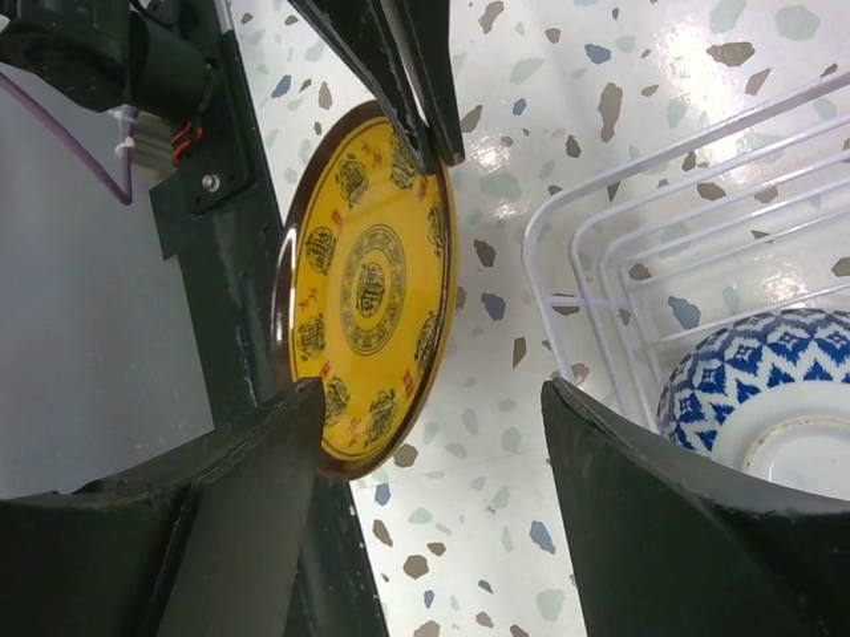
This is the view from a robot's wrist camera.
Dragging the dish rack near (731, 242) to the right in the image: toward the centre or away from the centre?
Answer:
Away from the centre.
If you stood where the camera is, facing the same way, which way, left or right, would you turn your head to look straight at the dish rack near (731, 242)?
Answer:
Right.
